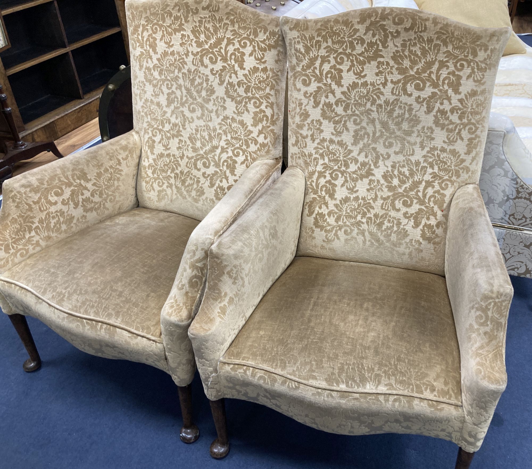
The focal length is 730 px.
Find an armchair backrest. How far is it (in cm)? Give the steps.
Location: (387, 129)
Opposite edges: (366, 261), (404, 10)
Apparent size = sqrt((404 - 366)^2 + (261 - 10)^2) = 254 px
Real size ≈ 61.6 cm
Depth = focal length * real size / apparent size = 730 * 61.6 / 254 = 177.0 cm
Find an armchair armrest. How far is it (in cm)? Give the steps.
Location: (477, 308)
Opposite edges: (470, 184), (479, 446)
Apparent size = sqrt((479 - 470)^2 + (446 - 184)^2) = 262 px
Real size ≈ 53.6 cm
Depth = focal length * real size / apparent size = 730 * 53.6 / 262 = 149.3 cm
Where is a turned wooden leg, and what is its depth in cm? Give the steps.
Location: (220, 429)
Opposite edges: (218, 399), (220, 459)
Apparent size = sqrt((220 - 218)^2 + (459 - 399)^2) = 60 px
Real size ≈ 14.5 cm
Depth = focal length * real size / apparent size = 730 * 14.5 / 60 = 176.4 cm
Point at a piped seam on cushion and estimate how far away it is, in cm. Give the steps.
Location: (331, 387)
Opposite edges: (220, 361), (461, 406)
Apparent size = sqrt((461 - 220)^2 + (406 - 361)^2) = 245 px
Real size ≈ 52.1 cm
Depth = focal length * real size / apparent size = 730 * 52.1 / 245 = 155.2 cm
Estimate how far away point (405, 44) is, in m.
1.68
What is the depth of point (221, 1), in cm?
183.9
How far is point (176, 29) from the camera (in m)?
1.91
